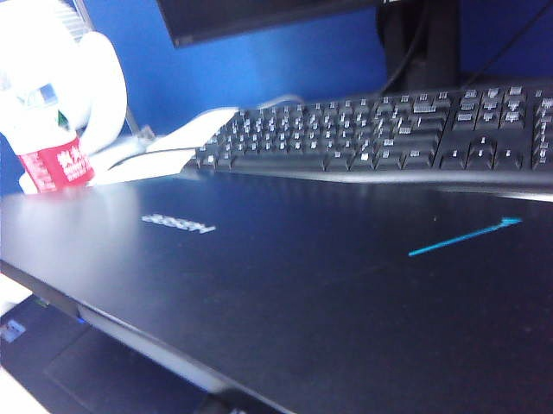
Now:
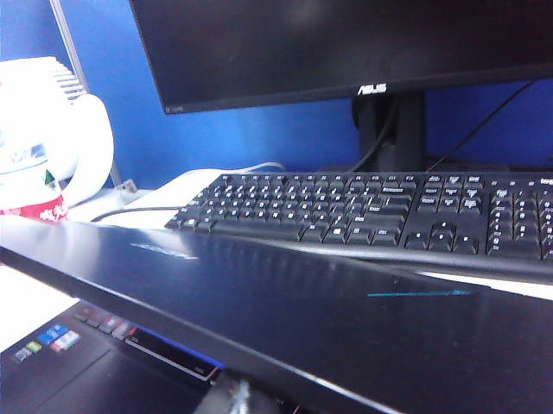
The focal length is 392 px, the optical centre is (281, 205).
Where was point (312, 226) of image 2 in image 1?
[337, 154]
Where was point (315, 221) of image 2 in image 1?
[340, 149]
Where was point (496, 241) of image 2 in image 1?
[542, 153]
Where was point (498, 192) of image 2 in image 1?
[544, 103]
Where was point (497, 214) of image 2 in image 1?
[543, 126]
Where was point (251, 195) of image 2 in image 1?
[271, 129]
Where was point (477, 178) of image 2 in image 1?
[519, 90]
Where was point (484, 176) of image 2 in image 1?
[526, 87]
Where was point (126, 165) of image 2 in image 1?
[141, 111]
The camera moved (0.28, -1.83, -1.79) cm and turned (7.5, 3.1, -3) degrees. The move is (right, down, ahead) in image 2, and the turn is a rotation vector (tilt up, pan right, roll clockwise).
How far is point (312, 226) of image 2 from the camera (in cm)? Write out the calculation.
Same point in image 1: (337, 154)
Lens distortion: small
With the camera's turn undone = (337, 154) rotated by (-7.5, -3.1, 3) degrees = (316, 208)
Parallax in y = 208 - 226 = -18 px
Pixels from centre = 208 - 205 = 3 px
Depth = (focal length · move down - pixels from centre · move ahead) / parallax = (392 · (-1.83) - 3 · (-1.79)) / (-18) = (-717.36 - (-5.37)) / (-18) = -711.99 / (-18) = 39.6 cm
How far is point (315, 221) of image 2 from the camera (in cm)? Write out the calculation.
Same point in image 1: (340, 149)
Lens distortion: small
With the camera's turn undone = (340, 149) rotated by (-7.5, -3.1, 3) degrees = (319, 203)
Parallax in y = 203 - 221 = -18 px
Pixels from centre = 203 - 205 = -2 px
Depth = (focal length · move down - pixels from centre · move ahead) / parallax = (392 · (-1.83) - (-2) · (-1.79)) / (-18) = (-717.36 - 3.58) / (-18) = -720.94 / (-18) = 40.1 cm
